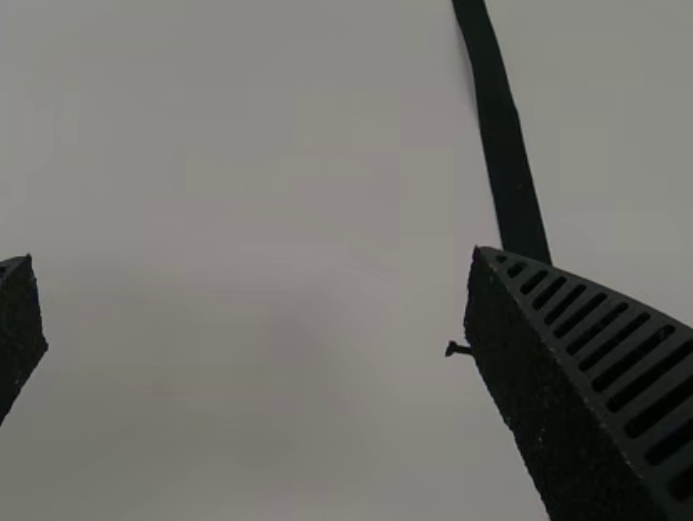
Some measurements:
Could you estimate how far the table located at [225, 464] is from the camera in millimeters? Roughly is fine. I'd say 272 mm.
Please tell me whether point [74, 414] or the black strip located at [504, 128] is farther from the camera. Farther: the black strip located at [504, 128]
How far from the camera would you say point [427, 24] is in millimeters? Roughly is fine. Depth: 477 mm.
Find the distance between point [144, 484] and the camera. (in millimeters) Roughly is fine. I'd say 264 mm.
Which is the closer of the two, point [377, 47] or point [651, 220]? The closer one is point [651, 220].
